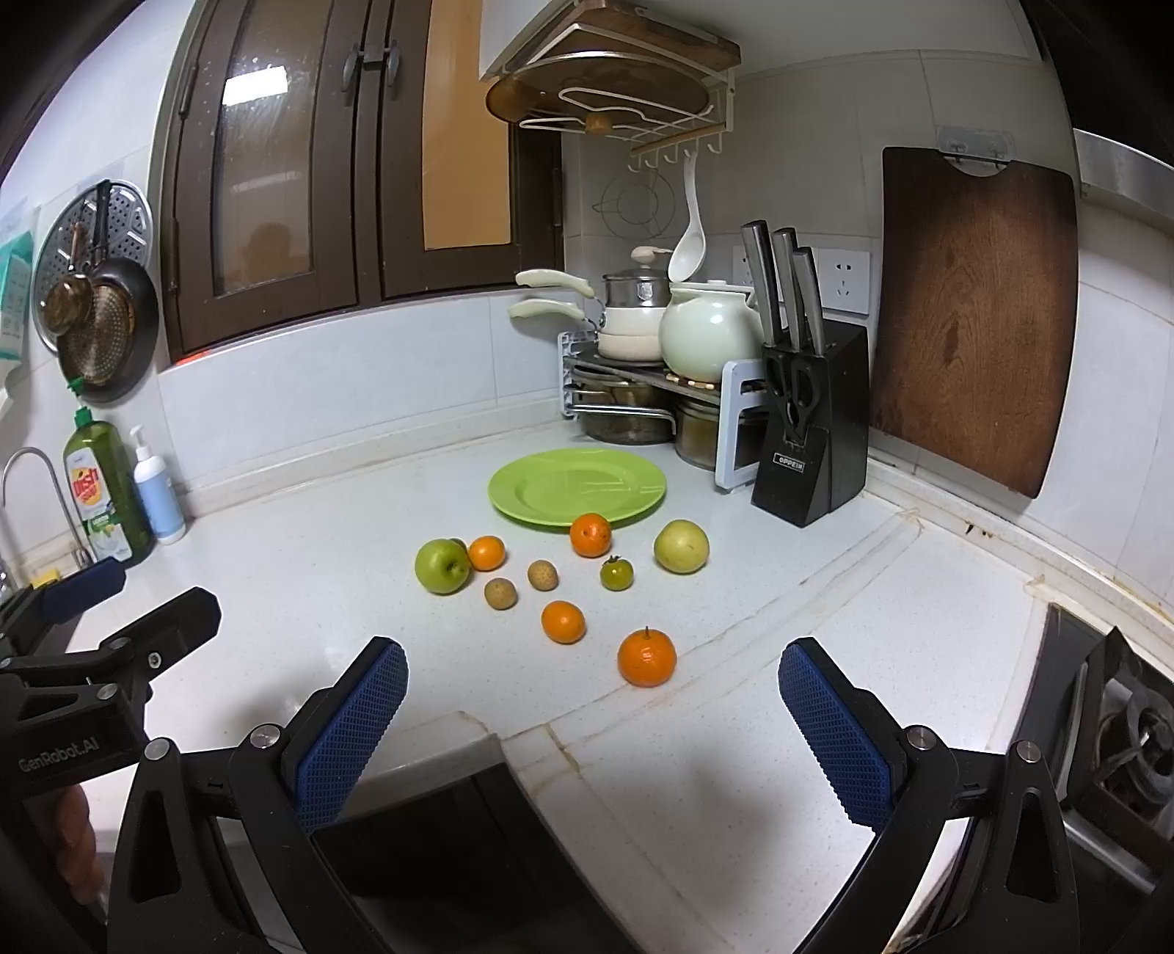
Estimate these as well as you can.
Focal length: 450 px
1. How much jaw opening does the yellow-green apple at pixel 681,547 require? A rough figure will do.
5cm.
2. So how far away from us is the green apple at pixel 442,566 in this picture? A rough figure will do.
38cm.
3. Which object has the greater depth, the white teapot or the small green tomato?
The white teapot.
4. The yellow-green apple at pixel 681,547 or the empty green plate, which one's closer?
The yellow-green apple.
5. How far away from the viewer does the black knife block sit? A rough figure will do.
45cm.
